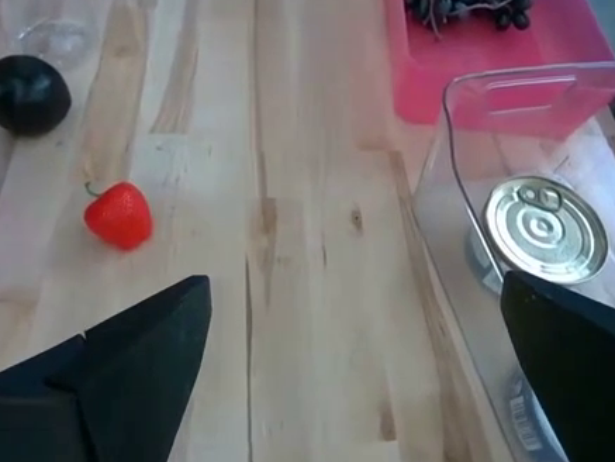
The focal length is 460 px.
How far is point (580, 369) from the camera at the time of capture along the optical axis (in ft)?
0.260

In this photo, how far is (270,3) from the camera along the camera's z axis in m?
0.476

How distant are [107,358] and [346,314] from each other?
0.251 meters

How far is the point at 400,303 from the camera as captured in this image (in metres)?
0.317

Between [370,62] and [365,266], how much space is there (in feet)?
0.731

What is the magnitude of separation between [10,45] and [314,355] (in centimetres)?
38.1

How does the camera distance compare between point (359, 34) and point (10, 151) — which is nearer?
point (10, 151)

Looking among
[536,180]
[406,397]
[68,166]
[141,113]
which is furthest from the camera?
[141,113]

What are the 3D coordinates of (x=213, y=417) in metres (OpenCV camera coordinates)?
(-0.055, 0.109, 0.272)

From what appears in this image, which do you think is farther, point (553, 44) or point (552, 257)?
point (553, 44)

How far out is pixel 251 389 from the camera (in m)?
0.281

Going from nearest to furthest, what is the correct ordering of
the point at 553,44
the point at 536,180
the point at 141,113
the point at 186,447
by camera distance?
the point at 186,447, the point at 536,180, the point at 141,113, the point at 553,44

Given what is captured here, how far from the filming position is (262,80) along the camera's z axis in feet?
1.364

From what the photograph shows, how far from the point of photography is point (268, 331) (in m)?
0.300

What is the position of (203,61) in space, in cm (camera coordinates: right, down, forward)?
(-9.6, -15.7, 42.3)

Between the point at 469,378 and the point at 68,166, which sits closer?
the point at 469,378

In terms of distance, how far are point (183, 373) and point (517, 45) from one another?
0.509 metres

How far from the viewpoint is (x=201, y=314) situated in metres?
0.101

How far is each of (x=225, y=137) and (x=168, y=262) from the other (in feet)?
0.392

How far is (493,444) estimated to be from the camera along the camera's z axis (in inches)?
10.85

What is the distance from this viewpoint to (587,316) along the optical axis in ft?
0.259

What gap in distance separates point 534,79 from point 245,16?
294 millimetres

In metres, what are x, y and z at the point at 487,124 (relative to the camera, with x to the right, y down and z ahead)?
(0.163, -0.096, 0.405)
